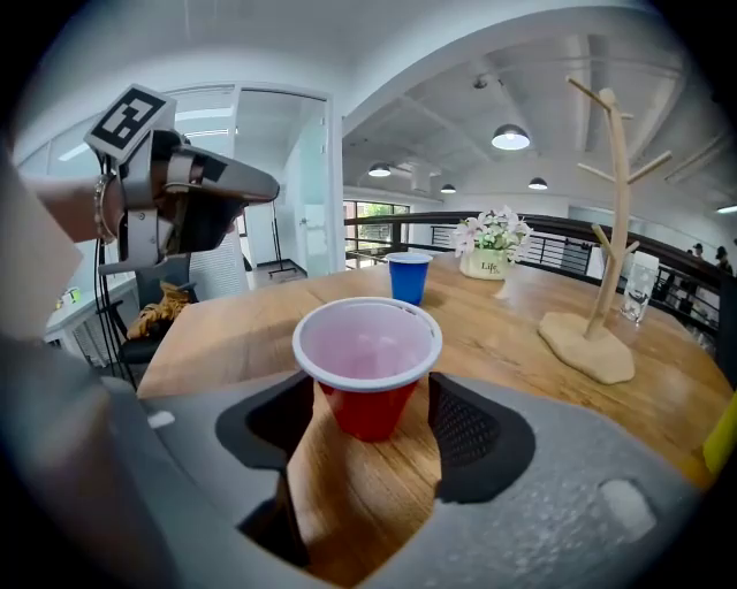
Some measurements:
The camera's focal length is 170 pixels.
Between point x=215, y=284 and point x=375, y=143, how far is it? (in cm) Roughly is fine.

roughly 485 centimetres

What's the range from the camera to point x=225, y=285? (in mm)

roughly 1332 millimetres

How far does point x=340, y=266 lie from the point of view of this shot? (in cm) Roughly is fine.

roughly 191 centimetres

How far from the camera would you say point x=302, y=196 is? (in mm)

roughly 2196 millimetres

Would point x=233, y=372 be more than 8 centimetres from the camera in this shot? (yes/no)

yes

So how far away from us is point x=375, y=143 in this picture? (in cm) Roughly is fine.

roughly 382 centimetres

